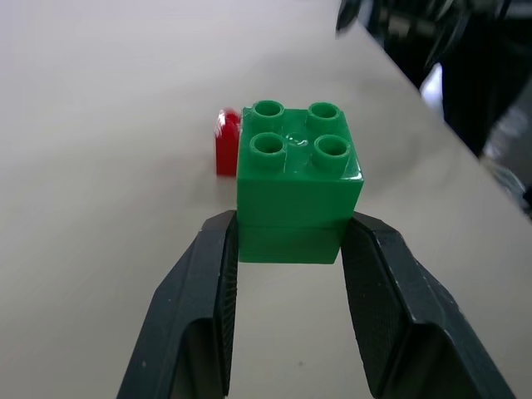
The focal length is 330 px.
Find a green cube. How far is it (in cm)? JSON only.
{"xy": [300, 179], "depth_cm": 8.7}
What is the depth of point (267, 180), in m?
0.087
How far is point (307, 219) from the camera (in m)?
0.096
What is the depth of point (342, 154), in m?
0.092
